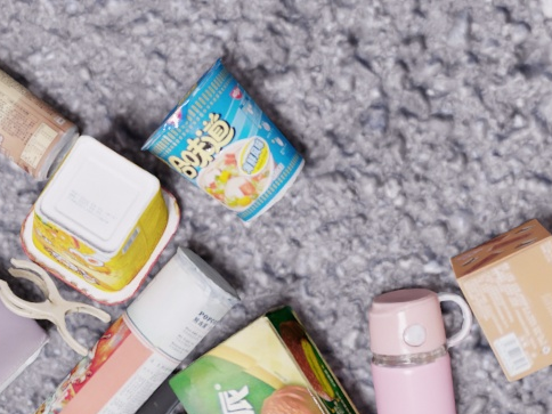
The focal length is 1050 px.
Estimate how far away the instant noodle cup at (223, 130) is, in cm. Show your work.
Edge pixels: (179, 103), (283, 195)
Actual size: about 11.4 cm
Apparent size = sqrt((283 - 179)^2 + (195 - 103)^2) = 139 px
Distance = focal length * actual size / apparent size = 1050 * 11.4 / 139 = 86.1 cm
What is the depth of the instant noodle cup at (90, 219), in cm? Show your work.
Edge pixels: (136, 165), (63, 281)
Actual size: about 11.4 cm
Apparent size = sqrt((136 - 63)^2 + (281 - 165)^2) = 137 px
Distance = focal length * actual size / apparent size = 1050 * 11.4 / 137 = 87.4 cm
